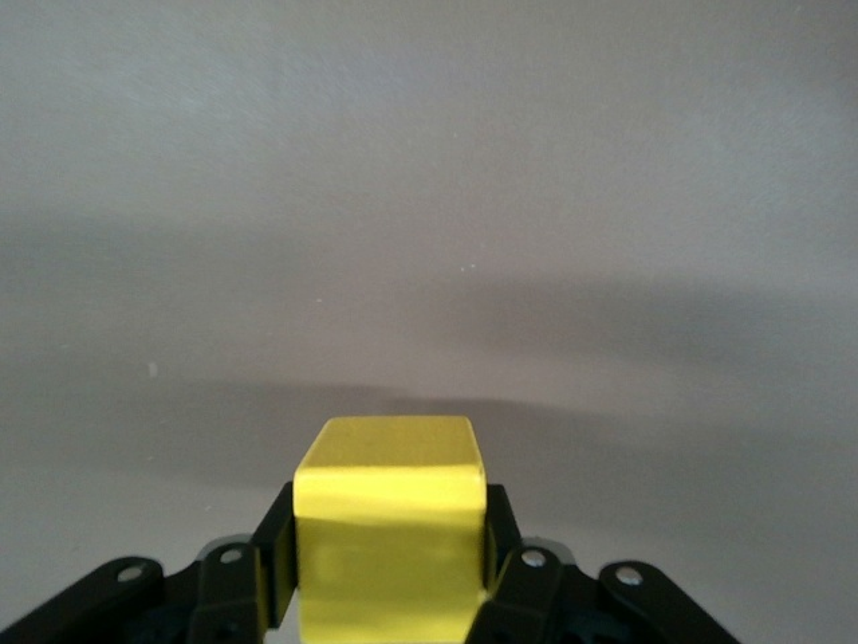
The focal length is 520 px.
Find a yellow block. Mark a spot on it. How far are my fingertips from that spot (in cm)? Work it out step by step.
Where the fingertips would meet: pixel (398, 513), depth ≈ 16.4 cm
Yellow block: pixel (389, 486), depth ≈ 13.2 cm
Ahead = object depth - fingertip depth = 13.2 - 16.4 = -3.2 cm
Right of the fingertips ≈ 0.0 cm
Down from the fingertips ≈ -1.8 cm
Distance = sqrt(ahead^2 + right^2 + down^2) = sqrt((-3.2)^2 + 0.0^2 + (-1.8)^2) = 3.7 cm
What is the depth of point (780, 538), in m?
0.237
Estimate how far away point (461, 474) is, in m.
0.133
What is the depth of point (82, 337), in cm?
22.8
